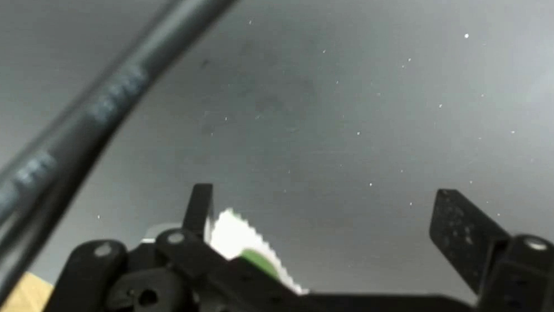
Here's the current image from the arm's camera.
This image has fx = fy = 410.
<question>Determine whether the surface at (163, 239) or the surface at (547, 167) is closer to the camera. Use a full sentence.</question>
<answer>Between the surface at (547, 167) and the surface at (163, 239), the nearer to the camera turns out to be the surface at (163, 239).</answer>
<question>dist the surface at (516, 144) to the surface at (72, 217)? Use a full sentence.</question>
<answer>Going straight from the surface at (516, 144) to the surface at (72, 217) covers 44.6 cm.</answer>
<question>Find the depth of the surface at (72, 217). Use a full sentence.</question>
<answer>The camera is separated from the surface at (72, 217) by 43.0 cm.</answer>
